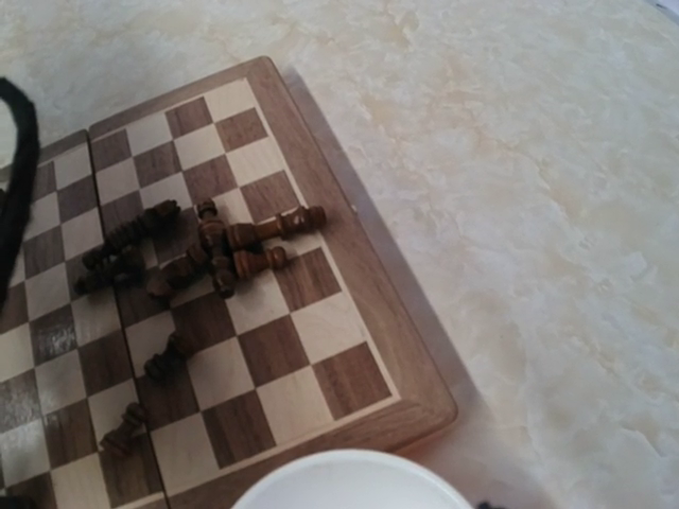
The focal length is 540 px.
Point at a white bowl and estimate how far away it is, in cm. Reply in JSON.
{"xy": [335, 479], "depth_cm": 21.5}
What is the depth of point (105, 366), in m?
0.275
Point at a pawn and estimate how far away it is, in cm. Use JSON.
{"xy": [117, 440], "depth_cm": 24.0}
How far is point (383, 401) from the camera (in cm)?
25.0
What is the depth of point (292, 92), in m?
0.397
